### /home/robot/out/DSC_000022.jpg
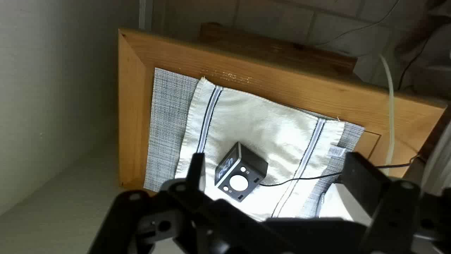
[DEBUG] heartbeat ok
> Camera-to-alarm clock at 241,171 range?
From the look of it, the alarm clock at 241,171 is 0.530 m from the camera.
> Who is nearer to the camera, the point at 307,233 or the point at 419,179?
Between the point at 307,233 and the point at 419,179, the one more in the foreground is the point at 307,233.
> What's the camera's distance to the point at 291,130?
The point at 291,130 has a depth from the camera of 0.538 m.
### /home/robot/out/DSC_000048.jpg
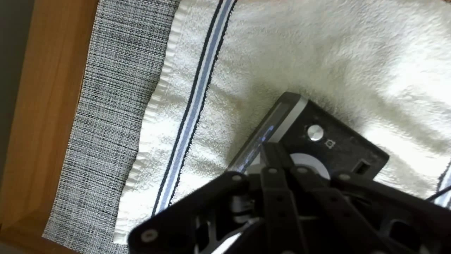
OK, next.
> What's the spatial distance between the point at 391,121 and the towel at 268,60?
The distance from the point at 391,121 to the towel at 268,60 is 0.117 m.
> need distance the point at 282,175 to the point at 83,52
A string stretched from the point at 282,175 to the point at 83,52 would measure 0.256 m.
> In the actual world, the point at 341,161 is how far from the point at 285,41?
Going straight from the point at 341,161 to the point at 285,41 covers 0.120 m.
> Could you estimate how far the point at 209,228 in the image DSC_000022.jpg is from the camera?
The range from the camera to the point at 209,228 in the image DSC_000022.jpg is 0.090 m.
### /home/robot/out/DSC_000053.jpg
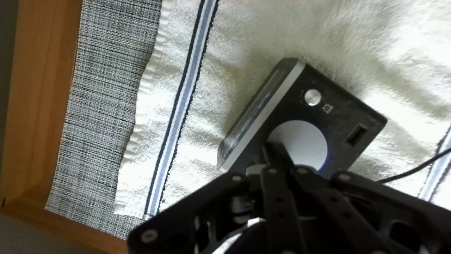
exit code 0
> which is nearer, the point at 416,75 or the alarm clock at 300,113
The point at 416,75 and the alarm clock at 300,113 differ in depth, and the closer of them is the alarm clock at 300,113.
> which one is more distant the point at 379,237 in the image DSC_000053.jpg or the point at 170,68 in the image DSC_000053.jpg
Seen from the camera, of the point at 379,237 in the image DSC_000053.jpg and the point at 170,68 in the image DSC_000053.jpg the further one is the point at 170,68 in the image DSC_000053.jpg.
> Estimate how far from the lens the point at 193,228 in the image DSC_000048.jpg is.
The point at 193,228 in the image DSC_000048.jpg lies at roughly 0.093 m from the camera.
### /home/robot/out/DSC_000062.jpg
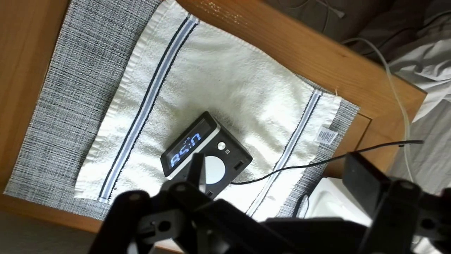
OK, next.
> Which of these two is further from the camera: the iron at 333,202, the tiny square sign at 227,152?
Between the iron at 333,202 and the tiny square sign at 227,152, the object deeper in the scene is the iron.
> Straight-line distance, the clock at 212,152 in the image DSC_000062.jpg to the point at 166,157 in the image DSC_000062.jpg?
The segment joining the clock at 212,152 in the image DSC_000062.jpg and the point at 166,157 in the image DSC_000062.jpg has a length of 0.075 m.
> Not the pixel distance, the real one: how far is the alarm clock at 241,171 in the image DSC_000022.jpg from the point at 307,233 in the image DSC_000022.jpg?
The vector from the alarm clock at 241,171 in the image DSC_000022.jpg to the point at 307,233 in the image DSC_000022.jpg has a length of 0.444 m.
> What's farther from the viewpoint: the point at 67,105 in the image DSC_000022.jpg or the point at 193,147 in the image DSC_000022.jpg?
Depth comparison of the point at 67,105 in the image DSC_000022.jpg and the point at 193,147 in the image DSC_000022.jpg: the farther is the point at 67,105 in the image DSC_000022.jpg.
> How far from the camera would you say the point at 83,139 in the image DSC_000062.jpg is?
The camera is separated from the point at 83,139 in the image DSC_000062.jpg by 0.363 m.
